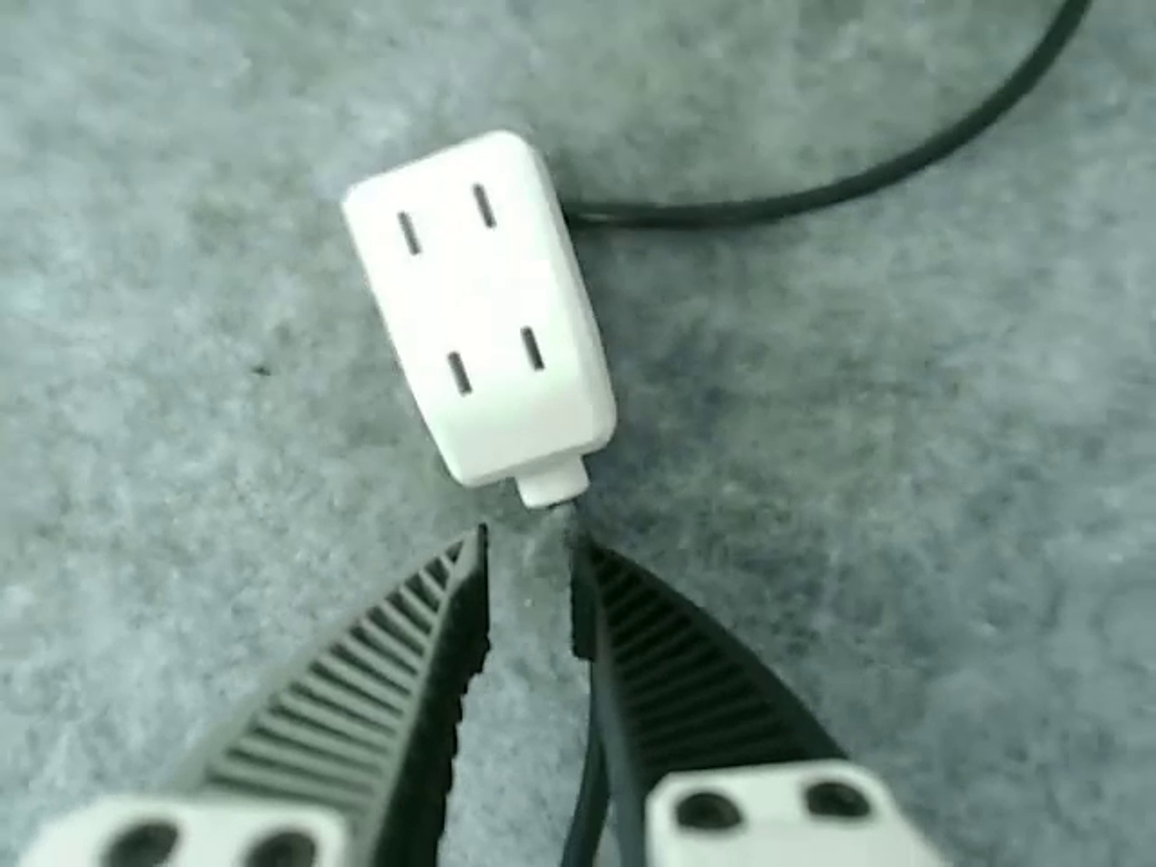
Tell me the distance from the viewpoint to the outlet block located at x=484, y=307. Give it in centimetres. The outlet block located at x=484, y=307 sits about 12.3 cm away.
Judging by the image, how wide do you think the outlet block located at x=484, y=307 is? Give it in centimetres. roughly 3.1 cm
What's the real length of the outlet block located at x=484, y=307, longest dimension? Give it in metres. It's about 0.058 m long.
